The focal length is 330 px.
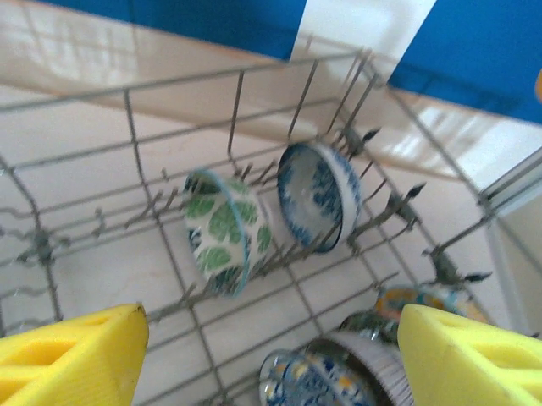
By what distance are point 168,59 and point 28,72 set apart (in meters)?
0.204

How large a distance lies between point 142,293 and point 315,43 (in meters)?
0.328

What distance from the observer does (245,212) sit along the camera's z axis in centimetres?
26.9

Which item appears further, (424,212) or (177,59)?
(424,212)

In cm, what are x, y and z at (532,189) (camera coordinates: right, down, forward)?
(39.3, -2.1, 49.3)

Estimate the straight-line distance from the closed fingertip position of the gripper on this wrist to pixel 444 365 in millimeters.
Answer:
43

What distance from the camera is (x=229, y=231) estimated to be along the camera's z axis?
0.357 meters

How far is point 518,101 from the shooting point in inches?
16.17

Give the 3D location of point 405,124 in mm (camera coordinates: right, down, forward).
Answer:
(189, -109, 461)

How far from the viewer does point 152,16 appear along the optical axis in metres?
0.367

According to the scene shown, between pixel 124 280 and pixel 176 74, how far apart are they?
10.32 inches

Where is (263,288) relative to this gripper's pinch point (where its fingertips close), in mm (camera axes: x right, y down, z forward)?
(-7, 57, 259)

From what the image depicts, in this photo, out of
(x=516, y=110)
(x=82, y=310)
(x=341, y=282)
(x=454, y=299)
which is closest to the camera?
(x=454, y=299)

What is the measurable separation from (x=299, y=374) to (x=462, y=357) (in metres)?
0.263

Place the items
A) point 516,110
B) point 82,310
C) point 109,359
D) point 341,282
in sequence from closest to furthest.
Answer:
point 109,359 → point 82,310 → point 341,282 → point 516,110

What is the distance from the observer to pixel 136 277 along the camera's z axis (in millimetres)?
340

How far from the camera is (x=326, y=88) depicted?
16.53 inches

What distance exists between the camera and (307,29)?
36.2 centimetres

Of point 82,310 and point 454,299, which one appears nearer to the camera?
point 454,299

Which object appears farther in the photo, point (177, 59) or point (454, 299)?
point (177, 59)

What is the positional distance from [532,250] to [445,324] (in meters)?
0.531

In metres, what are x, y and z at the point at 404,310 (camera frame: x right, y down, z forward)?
(0.038, 0.030, 0.092)

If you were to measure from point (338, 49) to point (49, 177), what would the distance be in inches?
14.62

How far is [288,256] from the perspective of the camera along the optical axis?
367mm

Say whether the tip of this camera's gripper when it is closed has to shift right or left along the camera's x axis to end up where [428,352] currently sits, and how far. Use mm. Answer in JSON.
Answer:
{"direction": "right", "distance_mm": 37}

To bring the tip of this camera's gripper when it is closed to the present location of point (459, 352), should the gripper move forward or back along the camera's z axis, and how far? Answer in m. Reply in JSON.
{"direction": "back", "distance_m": 0.028}

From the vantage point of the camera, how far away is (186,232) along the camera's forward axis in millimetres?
372
